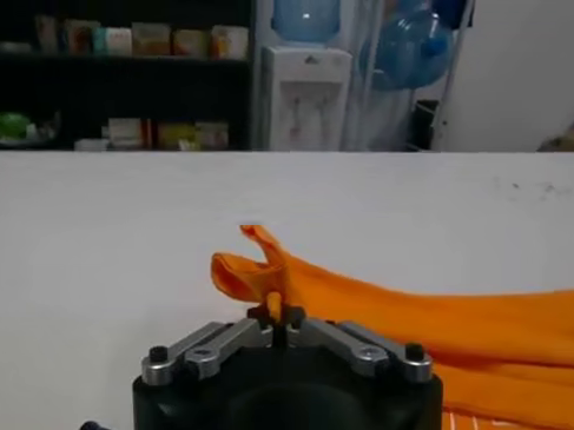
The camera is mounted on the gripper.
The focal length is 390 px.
* **pixel (11, 219) camera distance:** 403 millimetres
* **depth of pixel (307, 242):** 411 millimetres
* **nearest pick (pixel (21, 322), pixel (377, 149)):** Pixel (21, 322)
* **range to pixel (336, 99):** 1511 millimetres
* **measured depth of pixel (125, 295):** 312 millimetres
* **pixel (187, 285) depth value:** 331 millimetres
